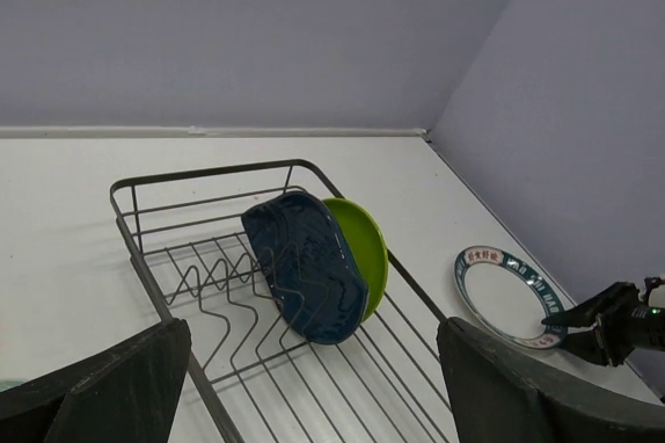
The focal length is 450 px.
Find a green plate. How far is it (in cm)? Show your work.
Position in the image: (363, 233)
Edge pixels: (347, 200), (380, 301)
Apparent size = √((380 - 347)² + (301 - 200)²) = 106 px
True size ≈ 11.6 cm
Distance from the camera = focal length × true size / apparent size = 450 × 11.6 / 106 = 49.2 cm
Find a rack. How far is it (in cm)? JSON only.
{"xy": [340, 435], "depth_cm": 44.9}
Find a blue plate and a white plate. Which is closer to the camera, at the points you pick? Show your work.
Blue plate: pixel (319, 288), depth ≈ 46.6 cm
White plate: pixel (504, 291), depth ≈ 71.5 cm
Compare the depths: 46.6 < 71.5
Closer to the camera: blue plate
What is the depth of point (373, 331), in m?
0.569
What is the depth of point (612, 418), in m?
0.065
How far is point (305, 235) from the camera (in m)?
0.464
